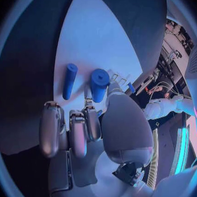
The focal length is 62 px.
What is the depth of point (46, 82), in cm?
7.0
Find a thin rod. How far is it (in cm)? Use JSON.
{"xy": [69, 81], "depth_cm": 7.7}
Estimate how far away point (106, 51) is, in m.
0.091
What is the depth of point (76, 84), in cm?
11.4
